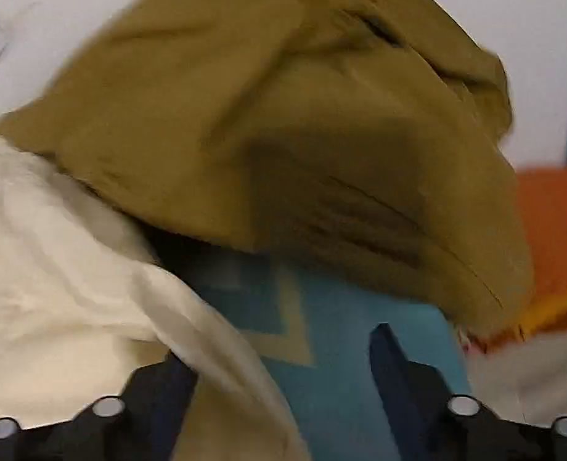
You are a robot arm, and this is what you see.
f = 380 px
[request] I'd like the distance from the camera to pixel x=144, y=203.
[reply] 160 mm
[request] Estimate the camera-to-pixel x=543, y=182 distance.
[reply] 500 mm
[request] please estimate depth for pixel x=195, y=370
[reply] 95 mm
